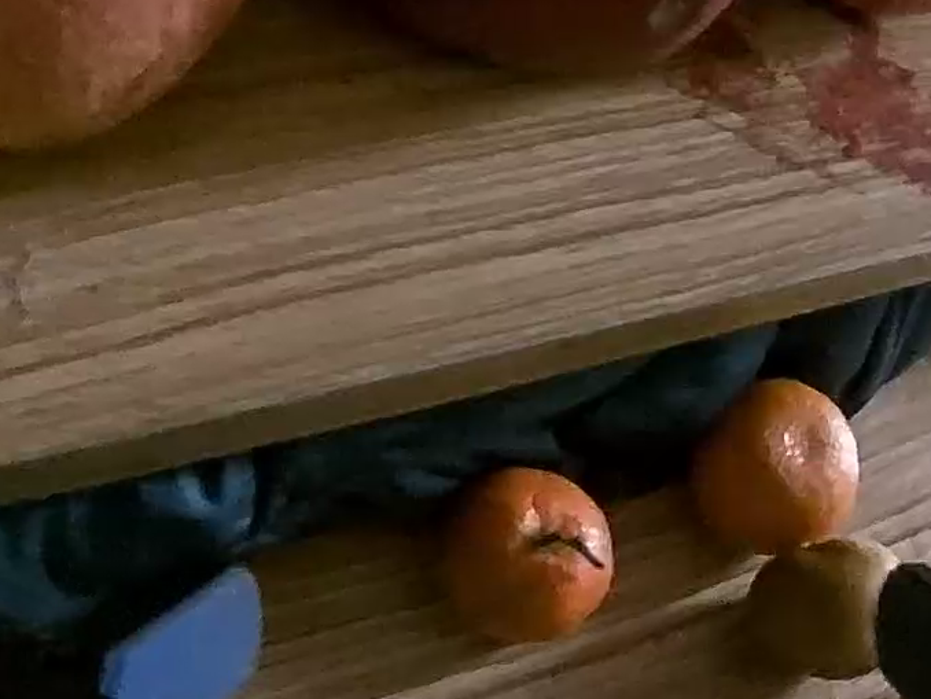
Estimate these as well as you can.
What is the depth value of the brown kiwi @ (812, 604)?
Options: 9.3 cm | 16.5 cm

16.5 cm

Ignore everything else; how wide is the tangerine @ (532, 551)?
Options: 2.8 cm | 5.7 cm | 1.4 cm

2.8 cm

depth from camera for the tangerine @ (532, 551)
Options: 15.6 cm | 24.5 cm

15.6 cm

